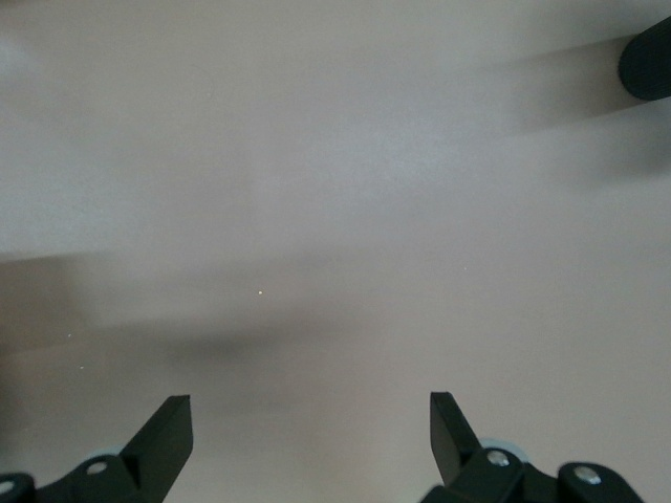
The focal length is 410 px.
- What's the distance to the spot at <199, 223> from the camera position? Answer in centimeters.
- 60.7cm
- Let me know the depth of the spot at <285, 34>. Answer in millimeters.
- 567mm
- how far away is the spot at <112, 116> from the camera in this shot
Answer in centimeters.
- 58.7cm
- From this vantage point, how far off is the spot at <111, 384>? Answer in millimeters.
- 647mm
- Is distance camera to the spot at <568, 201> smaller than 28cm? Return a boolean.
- False
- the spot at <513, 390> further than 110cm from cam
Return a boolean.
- False
